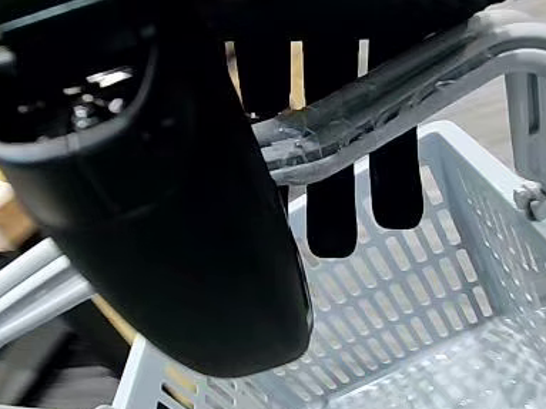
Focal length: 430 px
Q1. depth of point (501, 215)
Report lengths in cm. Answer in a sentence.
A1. Measured from the camera, point (501, 215) is 24.6 cm away.

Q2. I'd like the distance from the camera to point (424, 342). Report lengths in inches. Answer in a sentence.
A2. Along the camera's viewing axis, point (424, 342) is 15.1 in out.

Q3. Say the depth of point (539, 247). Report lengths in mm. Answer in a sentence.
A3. Along the camera's viewing axis, point (539, 247) is 209 mm out.

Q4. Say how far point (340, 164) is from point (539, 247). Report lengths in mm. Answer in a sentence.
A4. Measured point to point, point (340, 164) and point (539, 247) are 165 mm apart.

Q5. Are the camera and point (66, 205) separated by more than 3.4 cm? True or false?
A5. true

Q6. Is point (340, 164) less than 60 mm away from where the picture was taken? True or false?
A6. false

